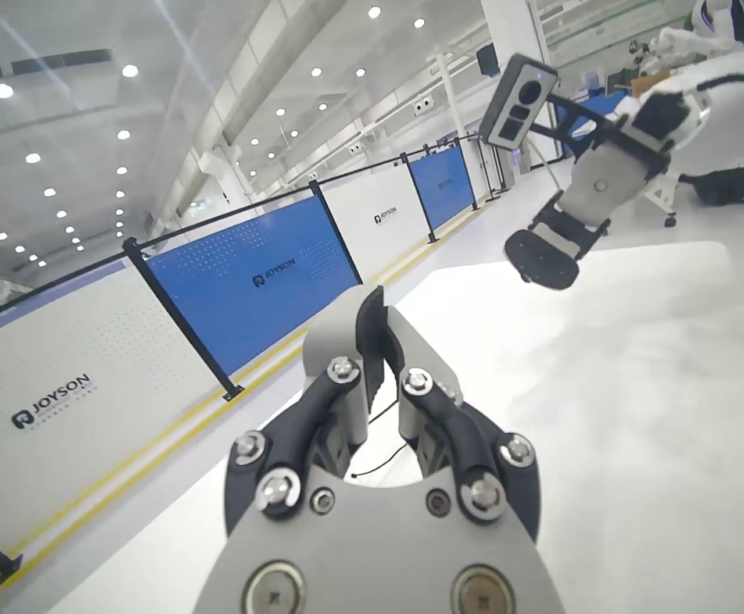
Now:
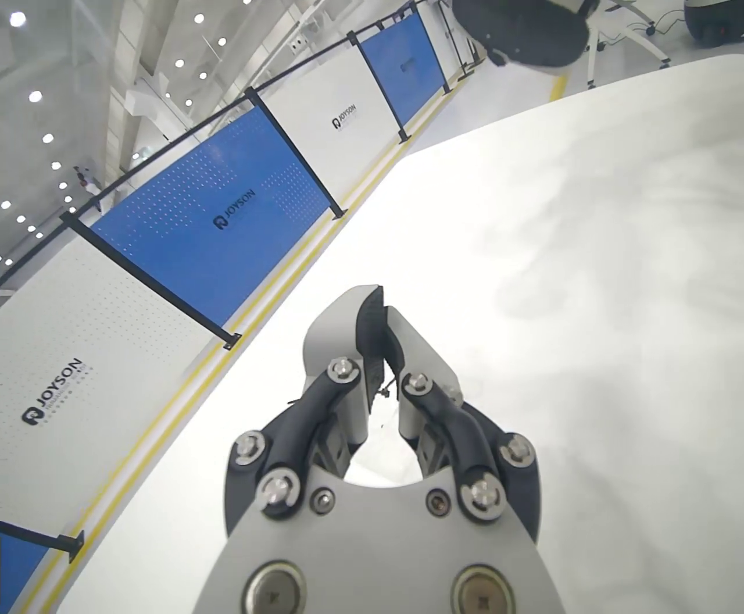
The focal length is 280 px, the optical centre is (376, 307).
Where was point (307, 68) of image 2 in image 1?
[362, 174]
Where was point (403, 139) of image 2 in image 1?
[432, 241]
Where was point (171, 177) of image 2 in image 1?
[229, 235]
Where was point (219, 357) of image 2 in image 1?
[216, 406]
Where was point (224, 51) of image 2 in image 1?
[294, 141]
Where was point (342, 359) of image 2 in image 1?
moved
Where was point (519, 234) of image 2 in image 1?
[529, 359]
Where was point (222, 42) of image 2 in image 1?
[294, 133]
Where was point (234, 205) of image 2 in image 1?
[275, 269]
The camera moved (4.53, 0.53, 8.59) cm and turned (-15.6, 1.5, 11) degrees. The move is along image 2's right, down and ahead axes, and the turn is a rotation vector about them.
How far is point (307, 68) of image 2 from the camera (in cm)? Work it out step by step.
In image 1: (362, 174)
Lens distortion: too large to triangulate
Estimated depth ~ 234.3 cm
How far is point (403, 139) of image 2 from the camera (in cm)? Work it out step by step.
In image 1: (432, 241)
Lens distortion: small
Without the rotation = (432, 241) rotated by (15.6, -1.5, -11) degrees = (407, 143)
Shift in x = 407 - 403 = 4 px, too small to triangulate
Estimated depth ~ 305.3 cm
